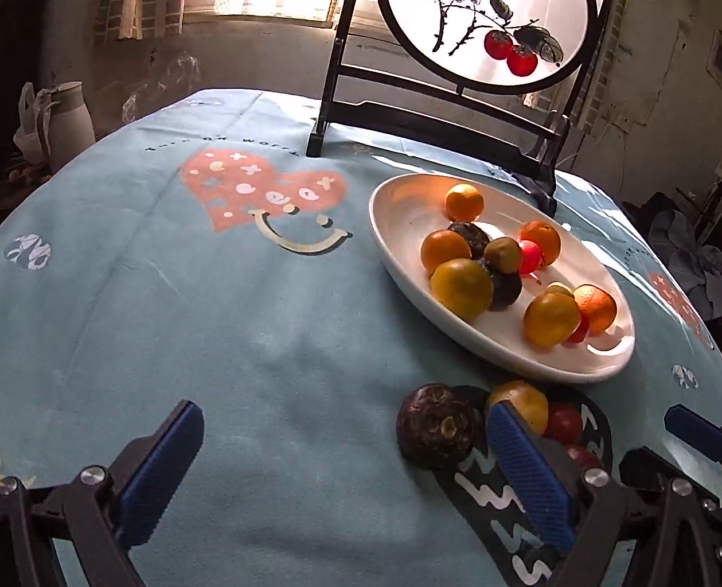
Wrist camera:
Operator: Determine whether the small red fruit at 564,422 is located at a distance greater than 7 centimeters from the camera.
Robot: Yep
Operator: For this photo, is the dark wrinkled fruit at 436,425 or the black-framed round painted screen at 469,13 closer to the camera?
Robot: The dark wrinkled fruit
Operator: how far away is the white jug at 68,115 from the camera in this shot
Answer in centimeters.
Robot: 52.7 centimeters
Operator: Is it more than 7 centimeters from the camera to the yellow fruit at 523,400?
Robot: Yep
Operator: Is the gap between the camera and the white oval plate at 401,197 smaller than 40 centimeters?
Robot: Yep
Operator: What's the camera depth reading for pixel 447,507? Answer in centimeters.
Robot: 14.2 centimeters
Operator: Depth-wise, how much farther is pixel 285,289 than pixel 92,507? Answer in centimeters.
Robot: 16.9 centimeters
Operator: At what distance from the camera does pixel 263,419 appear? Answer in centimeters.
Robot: 15.4 centimeters
